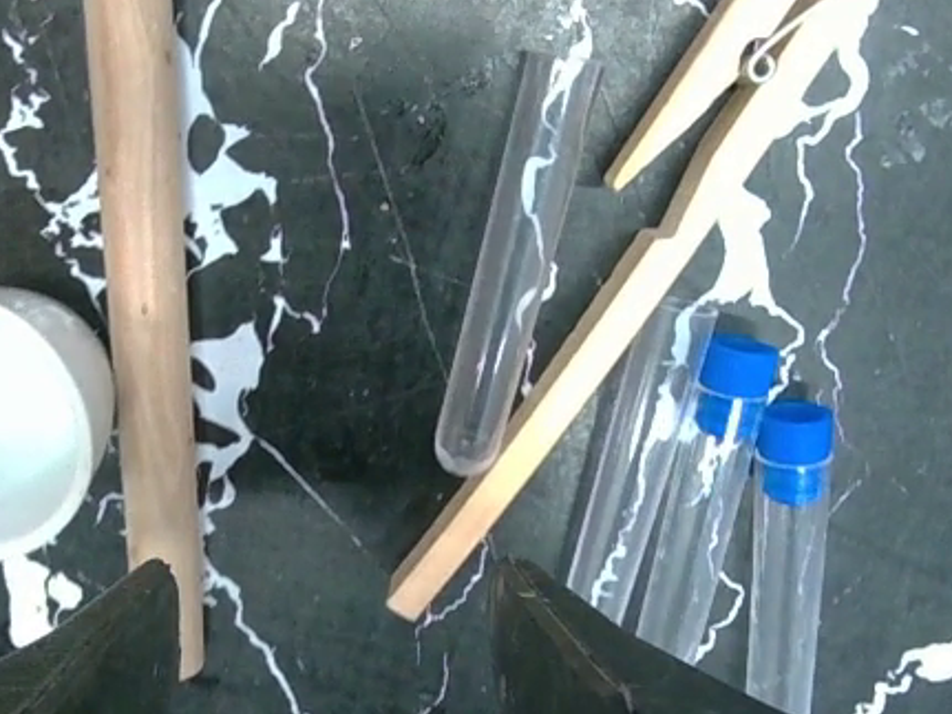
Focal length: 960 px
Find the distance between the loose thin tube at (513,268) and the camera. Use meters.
It's about 0.176m away.
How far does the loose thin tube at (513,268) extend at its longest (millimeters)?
It comes to about 78mm.
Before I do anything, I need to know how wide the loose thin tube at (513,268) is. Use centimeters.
1.4cm, roughly.
